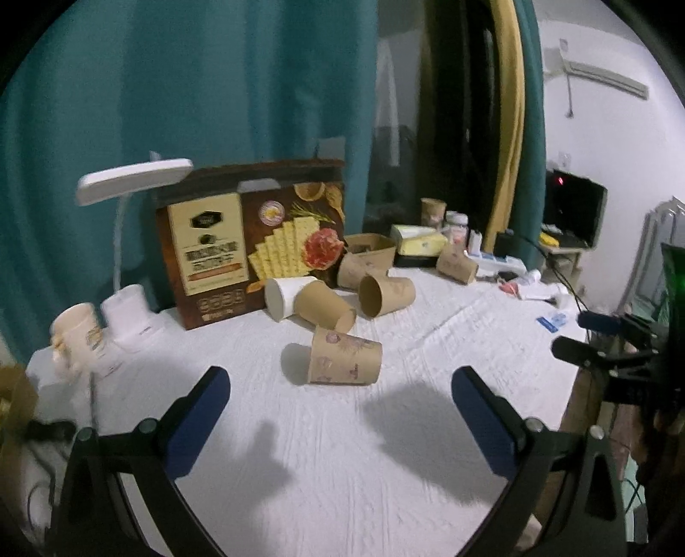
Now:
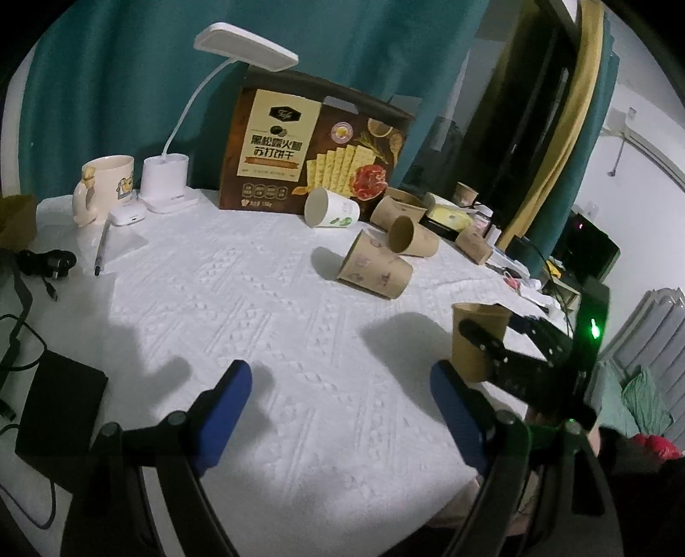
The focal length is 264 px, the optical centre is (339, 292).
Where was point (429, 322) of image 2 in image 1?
[418, 391]
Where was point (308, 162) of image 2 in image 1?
[251, 256]
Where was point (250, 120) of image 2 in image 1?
[176, 239]
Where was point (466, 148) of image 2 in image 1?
[422, 152]
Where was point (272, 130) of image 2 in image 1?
[201, 240]
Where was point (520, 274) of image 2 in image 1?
[515, 272]
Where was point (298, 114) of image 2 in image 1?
[219, 214]
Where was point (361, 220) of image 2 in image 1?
[329, 288]
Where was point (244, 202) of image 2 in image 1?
[206, 317]
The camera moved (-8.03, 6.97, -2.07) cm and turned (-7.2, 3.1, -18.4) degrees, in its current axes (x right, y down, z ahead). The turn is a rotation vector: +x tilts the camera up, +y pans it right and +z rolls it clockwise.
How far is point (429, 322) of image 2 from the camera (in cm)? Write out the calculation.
Same point in image 1: (418, 391)
Lens distortion: too large to triangulate
Depth ≈ 34.8 cm
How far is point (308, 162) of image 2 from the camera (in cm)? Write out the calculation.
Same point in image 1: (251, 256)
Lens distortion: too large to triangulate
Depth ≈ 41.5 cm
